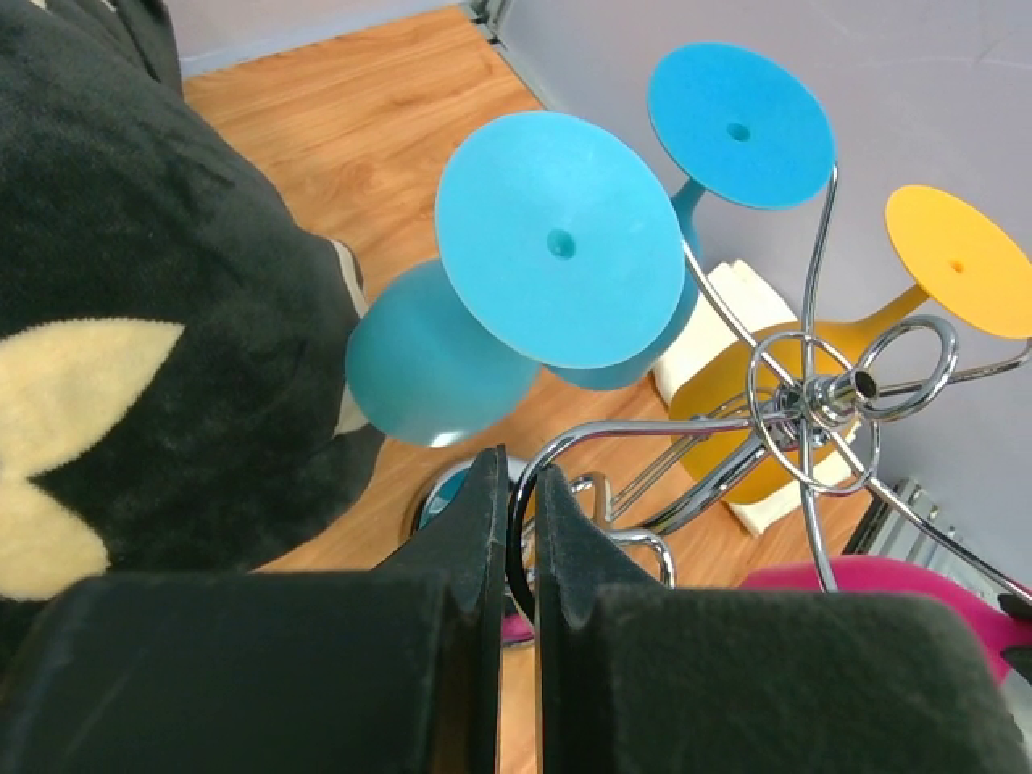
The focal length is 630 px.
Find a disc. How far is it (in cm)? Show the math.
Position in the image: (557, 224)
Edges: (462, 143), (655, 336)
Size in the image = √((655 - 462)² + (336 - 143)²) = 273 px
Real size ≈ 7.4 cm
Distance = focal length · real size / size in the image = 630 · 7.4 / 273 = 17.1 cm
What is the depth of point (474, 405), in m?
0.253
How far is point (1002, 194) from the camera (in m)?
0.507
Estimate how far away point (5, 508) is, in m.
0.220
